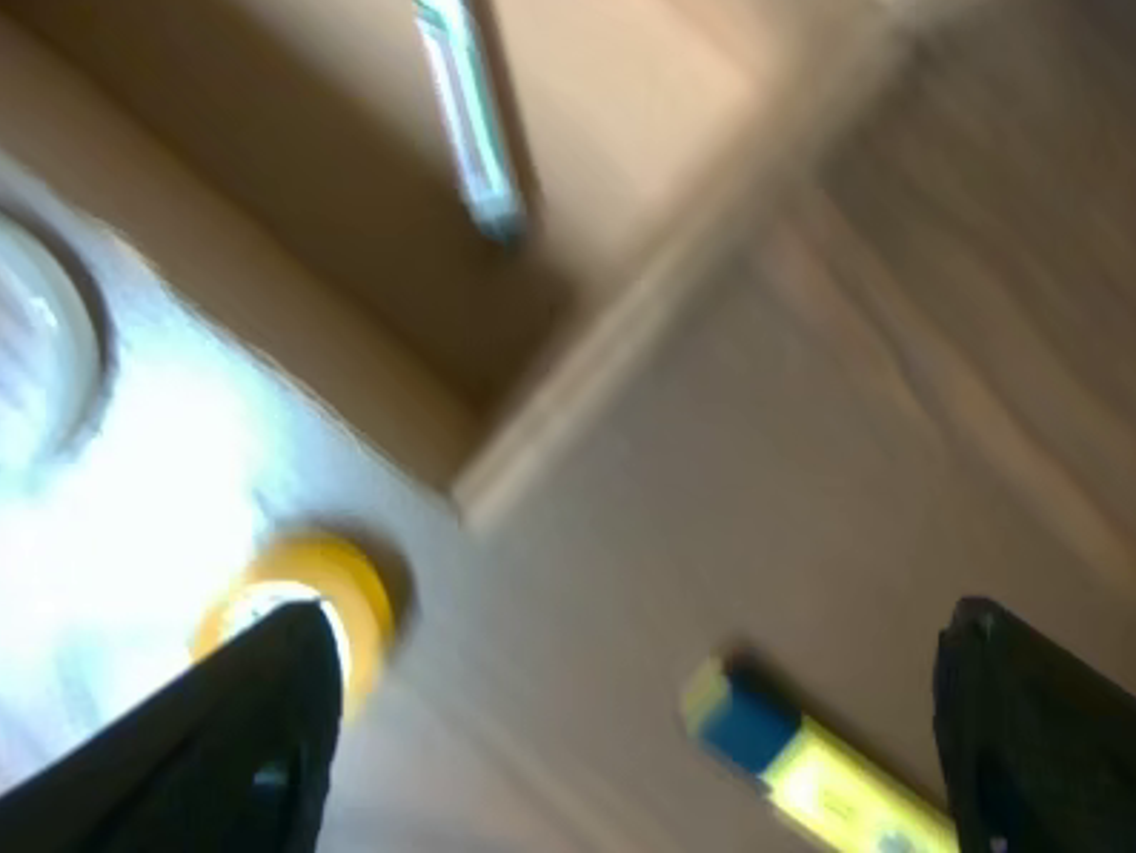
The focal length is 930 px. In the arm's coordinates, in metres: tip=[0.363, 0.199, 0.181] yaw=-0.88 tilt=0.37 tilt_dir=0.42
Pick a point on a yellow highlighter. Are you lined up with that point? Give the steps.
Yellow highlighter: at (854, 808)
Where the gripper would land: (570, 400)
Gap right in the image: about 0.090 m
Gap up in the image: about -0.130 m
Image right, in the arm's axes = (cos(yaw), sin(yaw)) = (cos(-0.88), sin(-0.88)) = (0.637, -0.771)
Image up, in the arm's axes = (-sin(yaw), cos(yaw)) = (0.771, 0.637)
Move = gap right * image right + gap up * image up = 0.090 * (0.637, -0.771) + (-0.130) * (0.771, 0.637) = (-0.043, -0.152) m
Goal = tip + move = (0.363, 0.199) + (-0.043, -0.152) = (0.320, 0.047) m
Distance to move = sqrt((-0.043)^2 + (-0.152)^2) = 0.158 m
Lined up (within 0.02 m)? 0.158 >= 0.02, so no
